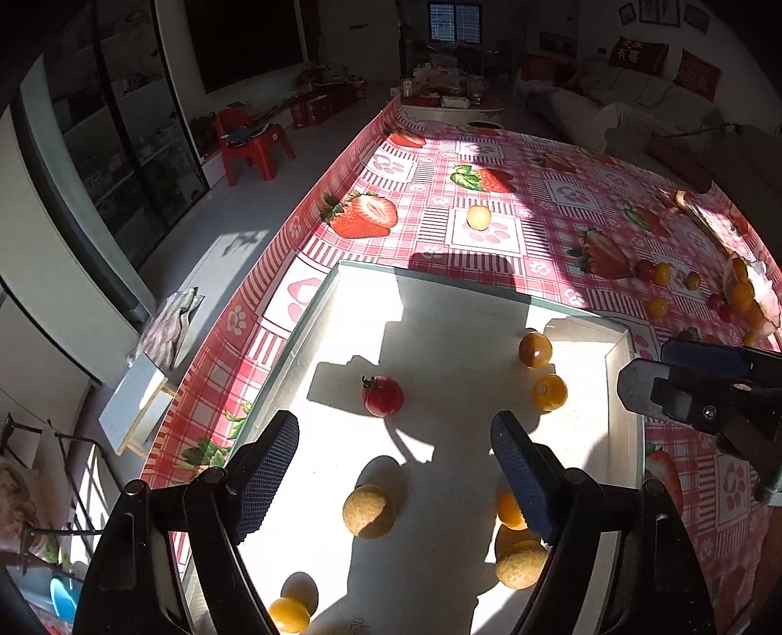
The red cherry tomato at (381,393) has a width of 2.3 cm.
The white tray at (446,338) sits 19.6 cm from the camera.
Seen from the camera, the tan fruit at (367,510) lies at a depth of 11.8 cm.
